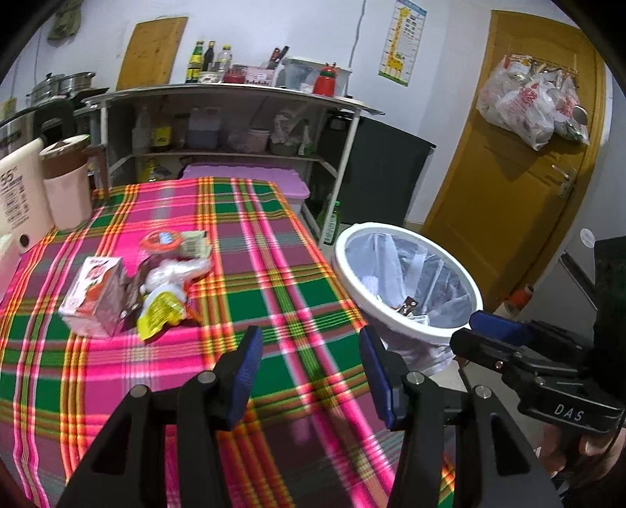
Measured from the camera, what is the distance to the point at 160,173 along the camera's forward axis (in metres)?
0.99

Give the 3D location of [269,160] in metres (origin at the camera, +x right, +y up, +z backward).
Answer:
(-0.202, 0.552, -1.129)

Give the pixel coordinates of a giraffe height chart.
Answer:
(402,43)

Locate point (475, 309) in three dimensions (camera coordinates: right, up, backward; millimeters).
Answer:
(238, -58, -282)

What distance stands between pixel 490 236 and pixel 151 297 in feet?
4.91

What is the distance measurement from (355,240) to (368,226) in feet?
0.14

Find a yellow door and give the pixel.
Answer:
(516,187)

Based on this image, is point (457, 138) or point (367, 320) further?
point (457, 138)

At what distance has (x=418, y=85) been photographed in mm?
1098

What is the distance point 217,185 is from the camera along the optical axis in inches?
15.59

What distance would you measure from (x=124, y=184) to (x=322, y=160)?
100.8cm

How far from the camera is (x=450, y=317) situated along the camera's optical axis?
34.3 cm

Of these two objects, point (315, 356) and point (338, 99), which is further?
point (338, 99)

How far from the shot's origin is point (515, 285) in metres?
0.93

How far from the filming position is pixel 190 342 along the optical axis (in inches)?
6.91

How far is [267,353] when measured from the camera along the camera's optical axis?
18.7 centimetres

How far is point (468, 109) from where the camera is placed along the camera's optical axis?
1040 millimetres

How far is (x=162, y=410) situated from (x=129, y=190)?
0.43 metres

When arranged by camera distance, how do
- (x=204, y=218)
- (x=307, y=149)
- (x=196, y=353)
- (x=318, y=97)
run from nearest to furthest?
(x=196, y=353)
(x=204, y=218)
(x=318, y=97)
(x=307, y=149)
